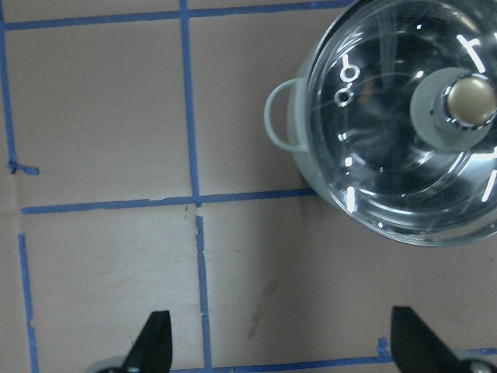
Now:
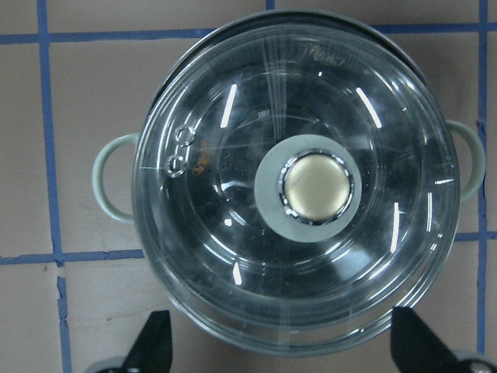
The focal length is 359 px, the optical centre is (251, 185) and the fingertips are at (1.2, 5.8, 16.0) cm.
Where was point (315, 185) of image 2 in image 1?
[474, 98]
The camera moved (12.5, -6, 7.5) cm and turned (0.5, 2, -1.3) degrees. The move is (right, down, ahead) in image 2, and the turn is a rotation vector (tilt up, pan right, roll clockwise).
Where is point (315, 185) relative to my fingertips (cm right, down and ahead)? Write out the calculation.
Match in image 1: (474, 98)
Lens distortion: small
Corrected for the turn = (474, 98) rotated by (-0.5, -2, 1.3) degrees = (458, 108)
Disparity in x = 458 − 315 = 143 px
Pixels from centre = 458 − 251 = 207 px
Depth = (focal length × move right − pixels from centre × move ahead) ÷ disparity = (359 × 12.5 − 207 × 7.5) ÷ 143 = (4487.5 − 1552.5) ÷ 143 = 2935 ÷ 143 = 20.5 cm
Right of the camera = (x − centre x) × depth ÷ focal length = (315 − 251) × 20.5 ÷ 359 = 3.7 cm
Down from the camera = (y − centre y) × depth ÷ focal length = (185 − 185) × 20.5 ÷ 359 = 0.0 cm
From the fingertips = (right, down, depth) − fingertips = (3.7, 0.0, 20.5) − (1.2, 5.8, 16.0) = (2.5, -5.8, 4.5) cm
Between the fingers? no
